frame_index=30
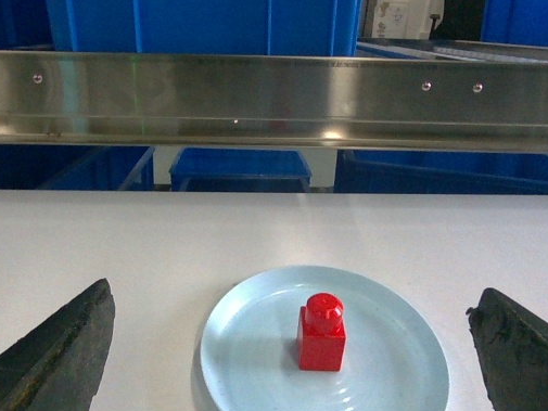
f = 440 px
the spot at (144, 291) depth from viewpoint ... 40 centimetres
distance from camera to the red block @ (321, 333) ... 31 centimetres
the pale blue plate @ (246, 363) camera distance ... 33 centimetres
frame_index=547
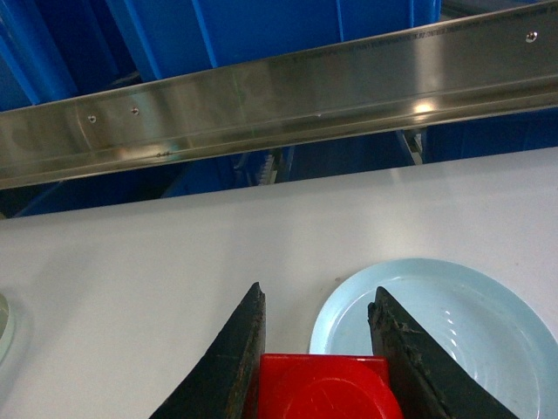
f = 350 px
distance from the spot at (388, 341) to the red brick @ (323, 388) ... 2 centimetres
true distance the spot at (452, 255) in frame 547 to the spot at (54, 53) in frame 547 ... 49 centimetres
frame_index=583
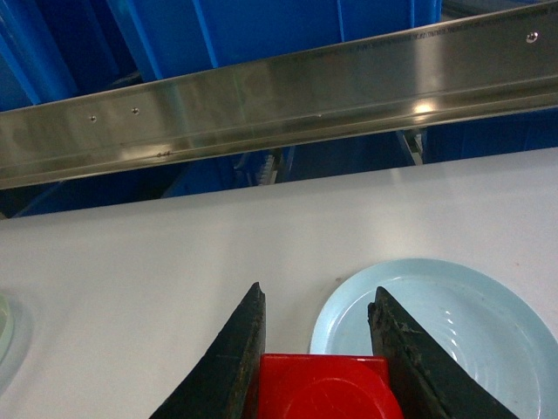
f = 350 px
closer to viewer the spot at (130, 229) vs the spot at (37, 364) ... the spot at (37, 364)
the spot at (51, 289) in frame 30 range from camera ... 39 centimetres
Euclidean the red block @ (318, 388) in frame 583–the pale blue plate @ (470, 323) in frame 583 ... 27 centimetres
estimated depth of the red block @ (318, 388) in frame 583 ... 7 centimetres
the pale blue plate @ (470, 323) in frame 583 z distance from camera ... 29 centimetres
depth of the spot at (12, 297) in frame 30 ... 38 centimetres
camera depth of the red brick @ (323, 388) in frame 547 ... 7 centimetres
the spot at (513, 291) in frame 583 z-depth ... 29 centimetres
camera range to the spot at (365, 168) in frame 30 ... 82 centimetres
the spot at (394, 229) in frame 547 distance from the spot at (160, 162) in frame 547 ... 30 centimetres
